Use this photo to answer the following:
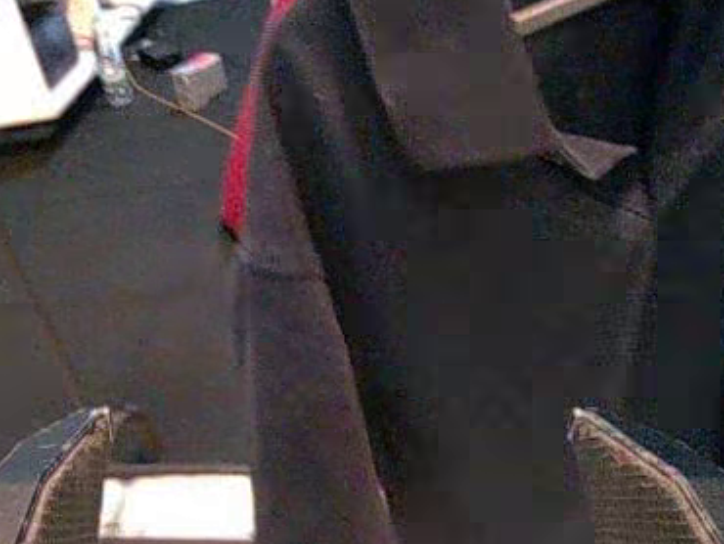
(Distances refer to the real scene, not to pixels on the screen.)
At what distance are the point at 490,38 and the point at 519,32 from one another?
0.094ft

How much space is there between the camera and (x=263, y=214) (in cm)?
30.4

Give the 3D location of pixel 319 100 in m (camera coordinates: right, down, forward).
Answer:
(-0.015, -0.059, 0.282)

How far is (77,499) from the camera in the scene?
9.1cm

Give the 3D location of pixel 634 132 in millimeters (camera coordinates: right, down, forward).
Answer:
(101, -52, 315)

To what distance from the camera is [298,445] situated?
1.086 feet

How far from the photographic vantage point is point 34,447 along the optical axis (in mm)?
95

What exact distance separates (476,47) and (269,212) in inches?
3.73

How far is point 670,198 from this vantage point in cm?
32.4

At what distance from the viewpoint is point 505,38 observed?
0.259 metres

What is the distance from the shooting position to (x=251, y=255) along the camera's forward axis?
1.027ft

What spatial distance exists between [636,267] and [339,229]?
0.117 metres

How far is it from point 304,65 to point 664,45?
0.427ft

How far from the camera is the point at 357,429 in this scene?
1.107ft

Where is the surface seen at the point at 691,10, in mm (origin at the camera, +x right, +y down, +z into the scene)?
(111, -89, 293)

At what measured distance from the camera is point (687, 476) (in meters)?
0.093
